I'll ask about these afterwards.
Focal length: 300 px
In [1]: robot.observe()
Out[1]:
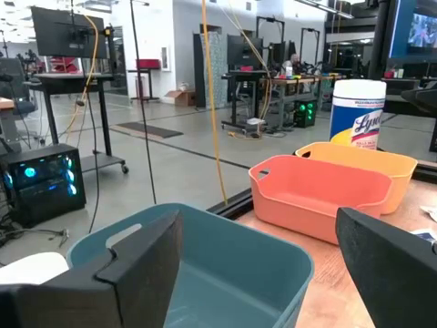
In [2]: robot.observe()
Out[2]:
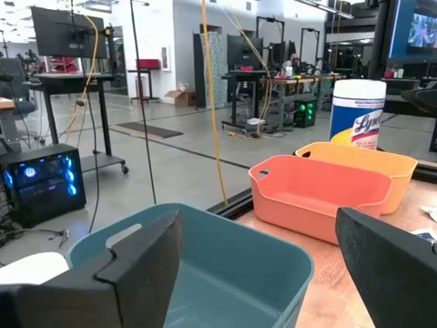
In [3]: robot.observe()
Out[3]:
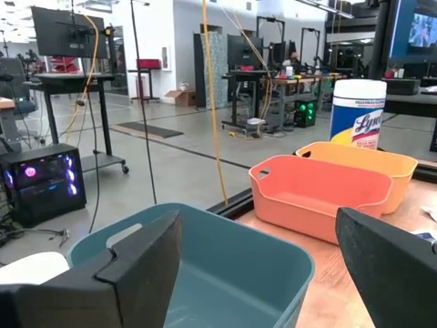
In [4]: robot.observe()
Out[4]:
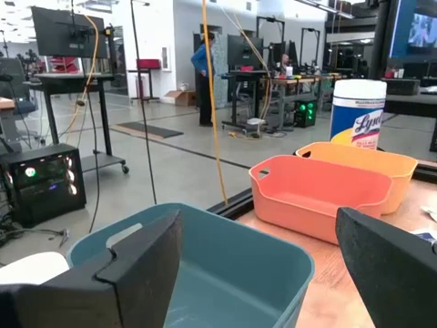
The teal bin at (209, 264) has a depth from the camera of 34.8 cm.
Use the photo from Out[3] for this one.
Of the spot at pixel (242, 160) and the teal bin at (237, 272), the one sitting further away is the spot at pixel (242, 160).
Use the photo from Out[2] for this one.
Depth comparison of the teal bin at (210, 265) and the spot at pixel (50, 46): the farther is the spot at pixel (50, 46).
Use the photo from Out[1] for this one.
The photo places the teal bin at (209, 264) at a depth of 34.6 cm.
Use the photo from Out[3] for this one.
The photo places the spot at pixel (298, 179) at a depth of 55.6 cm.
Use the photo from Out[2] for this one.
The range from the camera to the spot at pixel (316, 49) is 483.3 cm.
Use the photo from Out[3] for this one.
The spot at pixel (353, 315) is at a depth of 29.9 cm.
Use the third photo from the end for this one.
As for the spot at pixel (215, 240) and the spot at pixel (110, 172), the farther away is the spot at pixel (110, 172).
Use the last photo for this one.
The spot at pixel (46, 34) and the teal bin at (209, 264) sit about 220.5 cm from each other.
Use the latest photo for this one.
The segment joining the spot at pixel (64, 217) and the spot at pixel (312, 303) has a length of 199.1 cm.
